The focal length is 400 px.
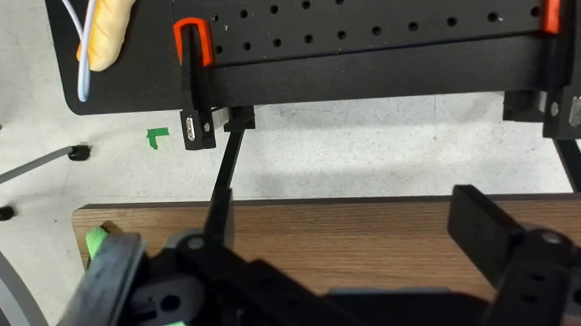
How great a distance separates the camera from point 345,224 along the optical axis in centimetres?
36.8

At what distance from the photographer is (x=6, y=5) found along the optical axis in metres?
1.18

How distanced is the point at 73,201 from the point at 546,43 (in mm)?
1413

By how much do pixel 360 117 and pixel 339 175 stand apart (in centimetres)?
16.8

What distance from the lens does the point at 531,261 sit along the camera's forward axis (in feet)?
0.33

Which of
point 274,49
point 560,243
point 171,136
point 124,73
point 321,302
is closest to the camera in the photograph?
point 321,302

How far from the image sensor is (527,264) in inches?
3.86

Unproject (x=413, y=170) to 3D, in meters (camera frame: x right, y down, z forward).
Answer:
(0.310, 0.020, 1.019)

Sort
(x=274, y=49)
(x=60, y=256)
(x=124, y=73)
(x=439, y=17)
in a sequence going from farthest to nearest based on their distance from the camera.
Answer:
(x=60, y=256) → (x=124, y=73) → (x=274, y=49) → (x=439, y=17)

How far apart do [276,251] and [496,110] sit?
75.9 centimetres

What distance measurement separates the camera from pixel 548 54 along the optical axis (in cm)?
28.9

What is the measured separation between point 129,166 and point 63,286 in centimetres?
59.8

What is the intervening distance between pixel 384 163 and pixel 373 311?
97.0cm

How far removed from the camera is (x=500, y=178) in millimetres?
971

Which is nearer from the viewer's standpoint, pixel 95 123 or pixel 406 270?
pixel 406 270

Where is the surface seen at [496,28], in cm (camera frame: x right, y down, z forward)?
(14.7, -9.7, 29.0)

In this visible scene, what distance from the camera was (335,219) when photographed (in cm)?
36.9

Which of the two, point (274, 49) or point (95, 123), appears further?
point (95, 123)

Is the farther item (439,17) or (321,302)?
(439,17)

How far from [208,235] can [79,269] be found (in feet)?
5.04

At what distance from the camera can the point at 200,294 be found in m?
0.11

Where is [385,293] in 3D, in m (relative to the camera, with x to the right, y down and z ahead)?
(0.023, 0.031, 0.097)

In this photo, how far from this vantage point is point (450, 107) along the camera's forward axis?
95.8 centimetres
